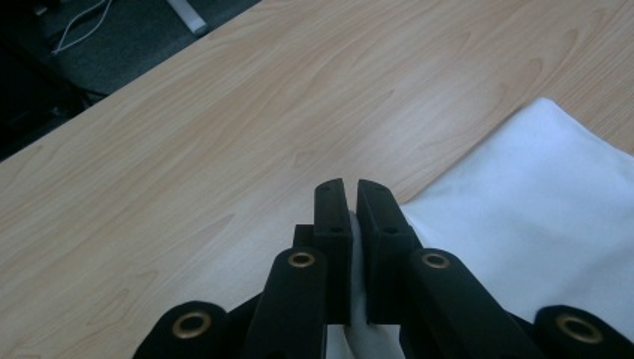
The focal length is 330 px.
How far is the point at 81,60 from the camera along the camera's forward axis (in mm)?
1420

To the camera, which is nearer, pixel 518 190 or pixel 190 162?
pixel 518 190

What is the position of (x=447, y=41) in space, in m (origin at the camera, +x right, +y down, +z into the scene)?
(0.124, -0.132, 0.306)

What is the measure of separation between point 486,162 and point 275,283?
238mm

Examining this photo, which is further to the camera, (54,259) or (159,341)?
(54,259)

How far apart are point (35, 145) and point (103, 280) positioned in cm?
17.3

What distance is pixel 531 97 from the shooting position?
0.270 metres

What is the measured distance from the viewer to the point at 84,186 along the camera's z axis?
0.962 feet

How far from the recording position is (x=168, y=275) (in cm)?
24.9

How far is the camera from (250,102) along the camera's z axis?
307 millimetres

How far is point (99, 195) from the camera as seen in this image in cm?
28.7

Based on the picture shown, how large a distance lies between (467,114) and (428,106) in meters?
0.032

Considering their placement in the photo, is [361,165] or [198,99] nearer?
[361,165]

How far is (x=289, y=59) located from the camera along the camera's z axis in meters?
0.323

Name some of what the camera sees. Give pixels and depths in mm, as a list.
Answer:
- bench [187,150]: 294 mm
- cloth [524,217]: 230 mm

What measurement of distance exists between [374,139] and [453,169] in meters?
0.067

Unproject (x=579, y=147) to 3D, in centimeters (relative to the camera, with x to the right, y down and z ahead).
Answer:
(20.0, -2.5, 24.6)

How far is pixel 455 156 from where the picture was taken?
0.846 ft
